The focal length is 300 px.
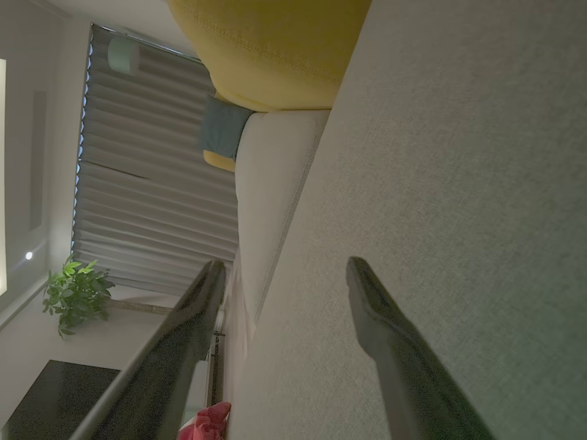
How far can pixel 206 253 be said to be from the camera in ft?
13.356

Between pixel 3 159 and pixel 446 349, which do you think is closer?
pixel 446 349

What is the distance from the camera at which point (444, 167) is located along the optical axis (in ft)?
0.580

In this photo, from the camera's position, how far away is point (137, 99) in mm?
3451

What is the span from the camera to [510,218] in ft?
0.444

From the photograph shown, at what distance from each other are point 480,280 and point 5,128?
3.821 metres

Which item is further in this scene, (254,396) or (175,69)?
(175,69)

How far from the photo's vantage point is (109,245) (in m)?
3.832

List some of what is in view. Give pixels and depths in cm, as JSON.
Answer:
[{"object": "potted plant", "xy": [76, 293], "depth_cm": 296.9}, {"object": "curtain", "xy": [153, 202], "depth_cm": 379.6}]

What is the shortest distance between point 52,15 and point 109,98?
0.880 m

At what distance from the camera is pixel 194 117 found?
3596 mm

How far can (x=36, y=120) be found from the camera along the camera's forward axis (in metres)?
3.069

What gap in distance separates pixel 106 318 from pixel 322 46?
3.774 meters

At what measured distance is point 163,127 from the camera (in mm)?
3575

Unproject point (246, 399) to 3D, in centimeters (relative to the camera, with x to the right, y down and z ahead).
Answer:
(-7.1, 27.0, 42.9)

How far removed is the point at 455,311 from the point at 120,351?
3589 mm

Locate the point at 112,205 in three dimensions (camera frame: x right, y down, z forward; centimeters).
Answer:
(-227.4, -19.0, 370.7)

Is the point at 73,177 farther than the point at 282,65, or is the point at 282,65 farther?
the point at 73,177
